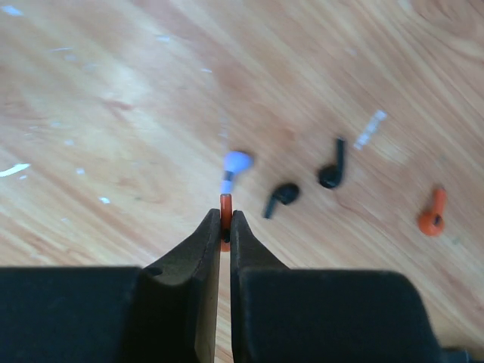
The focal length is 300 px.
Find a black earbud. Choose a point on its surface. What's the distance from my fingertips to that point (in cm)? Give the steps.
Where the fingertips would meet: pixel (227, 218), depth: about 14.9 cm
Black earbud: pixel (330, 175), depth: about 18.4 cm
Forward = object depth - fingertip depth = 18.4 - 14.9 = 3.5 cm
Right of the fingertips: about 6.3 cm
Down from the fingertips: about -2.2 cm
Distance = sqrt(forward^2 + right^2 + down^2) = sqrt(3.5^2 + 6.3^2 + (-2.2)^2) = 7.5 cm
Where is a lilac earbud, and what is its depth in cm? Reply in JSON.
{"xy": [237, 162], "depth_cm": 18.3}
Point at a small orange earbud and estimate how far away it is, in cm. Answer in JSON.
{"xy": [431, 221], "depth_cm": 18.9}
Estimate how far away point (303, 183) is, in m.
0.197
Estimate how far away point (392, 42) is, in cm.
15.9
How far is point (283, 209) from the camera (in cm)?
20.6
